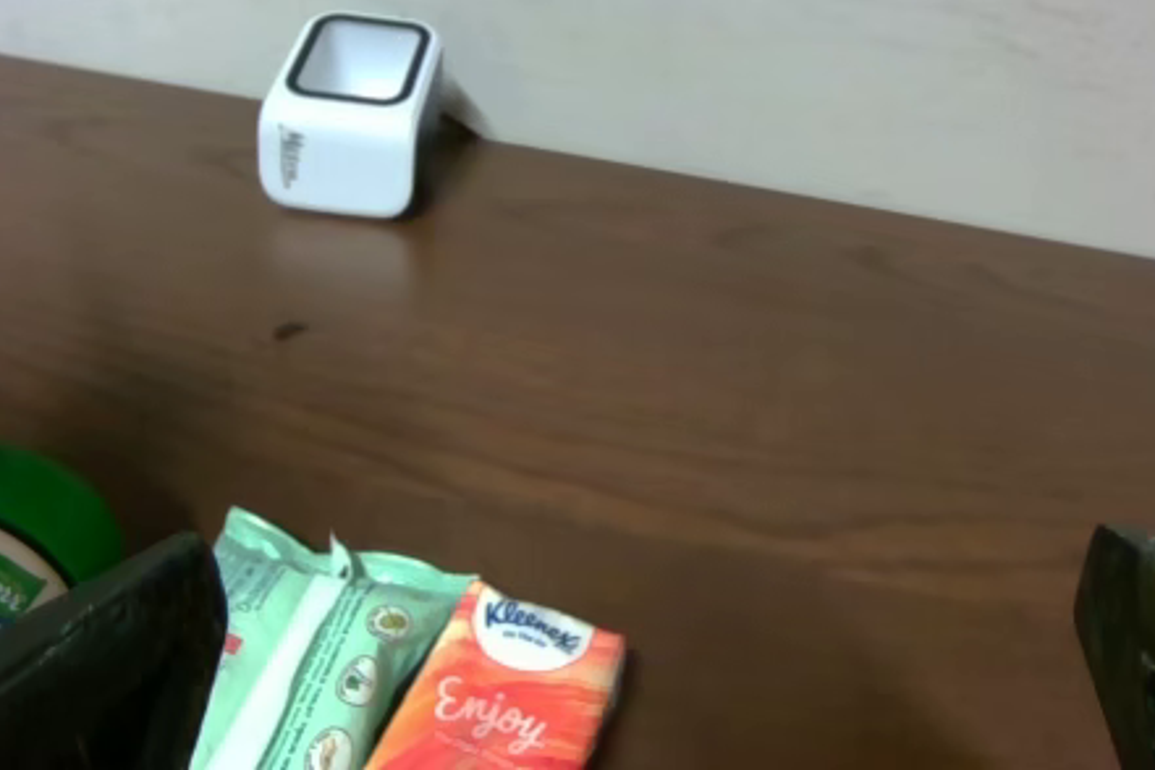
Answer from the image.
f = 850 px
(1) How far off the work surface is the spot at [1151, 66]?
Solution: ~13.0 cm
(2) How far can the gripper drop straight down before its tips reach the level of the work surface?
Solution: ~16.3 cm
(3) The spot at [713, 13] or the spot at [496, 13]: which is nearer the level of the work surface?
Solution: The spot at [496, 13]
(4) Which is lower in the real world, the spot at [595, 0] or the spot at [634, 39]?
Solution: The spot at [634, 39]
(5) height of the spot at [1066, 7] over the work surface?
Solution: ~15.5 cm
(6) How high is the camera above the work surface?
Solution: ~24.2 cm
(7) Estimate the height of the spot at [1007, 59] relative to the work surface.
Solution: ~11.9 cm
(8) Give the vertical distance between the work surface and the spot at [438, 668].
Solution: ~3.3 cm
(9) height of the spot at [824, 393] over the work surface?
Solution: ~0.0 cm
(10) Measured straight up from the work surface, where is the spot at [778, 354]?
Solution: ~0.0 cm
